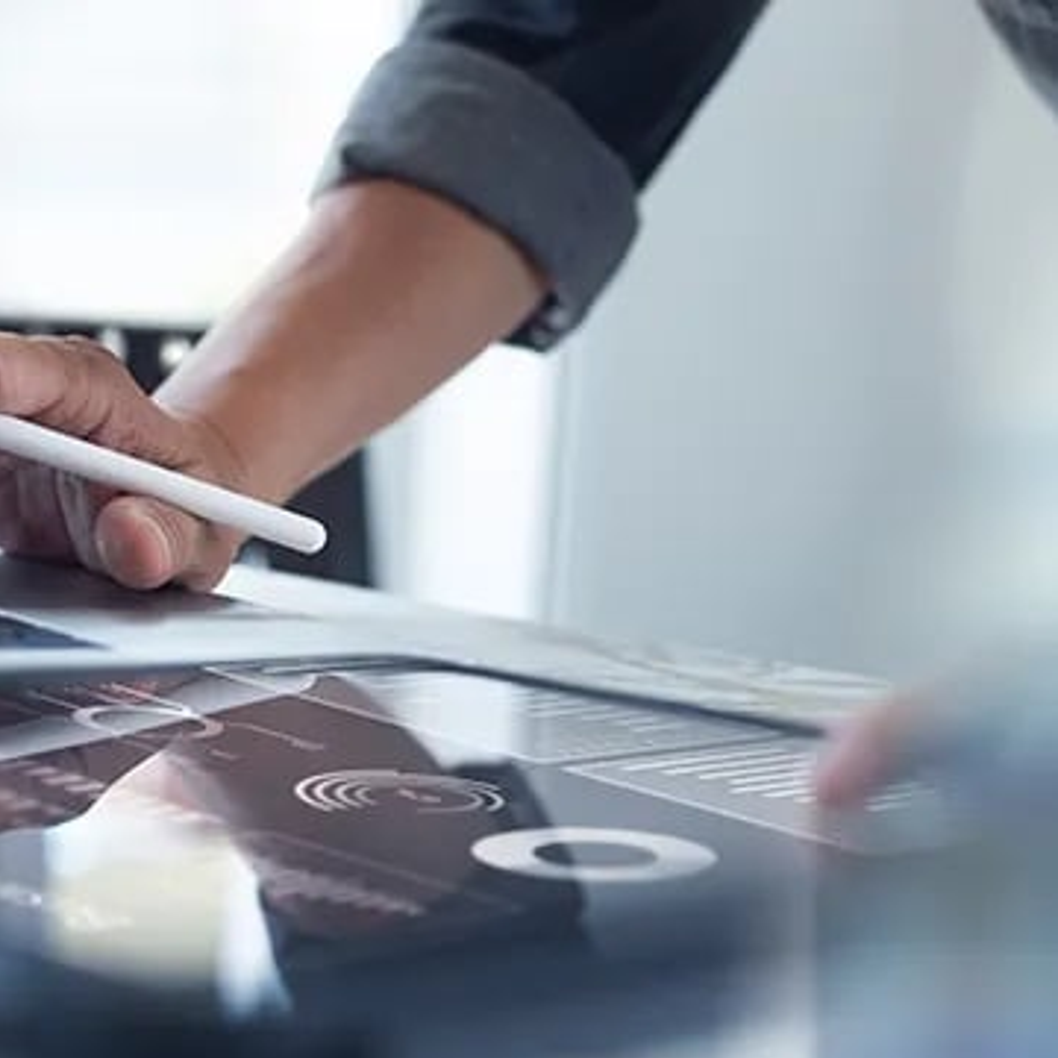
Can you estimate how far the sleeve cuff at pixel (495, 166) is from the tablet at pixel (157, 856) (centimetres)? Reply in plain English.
About 59.7cm apart.
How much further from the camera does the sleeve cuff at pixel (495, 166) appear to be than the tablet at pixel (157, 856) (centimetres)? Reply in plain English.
Around 55.1cm, I think.
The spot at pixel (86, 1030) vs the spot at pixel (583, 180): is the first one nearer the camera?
Yep
